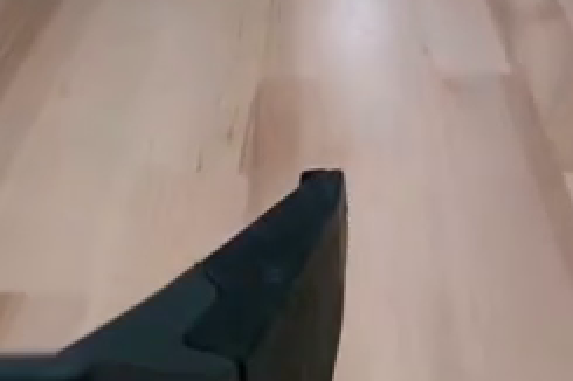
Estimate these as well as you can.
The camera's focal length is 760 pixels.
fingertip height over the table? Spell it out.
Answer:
fourteen centimetres
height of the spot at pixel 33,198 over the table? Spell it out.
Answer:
zero centimetres
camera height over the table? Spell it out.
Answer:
twenty-one centimetres
